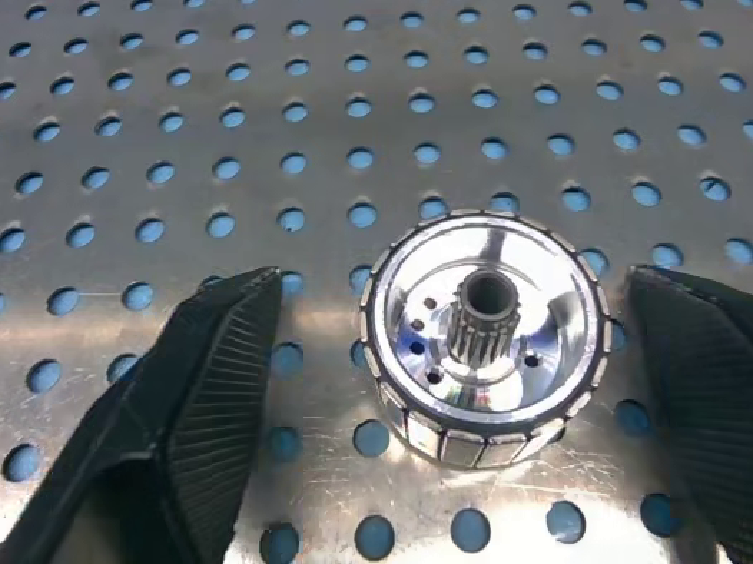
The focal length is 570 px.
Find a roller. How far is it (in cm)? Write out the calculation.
Position in the image: (484, 338)
Edges: (448, 215), (527, 457)
Size in pixels = √((527 − 448)² + (457 − 215)²) = 255 px
Actual size ≈ 4.2 cm
Depth = focal length × actual size ÷ size in pixels = 570 × 4.2 ÷ 255 = 9.4 cm
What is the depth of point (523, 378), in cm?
8.8
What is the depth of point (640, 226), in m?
0.126
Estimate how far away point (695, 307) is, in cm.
8.3
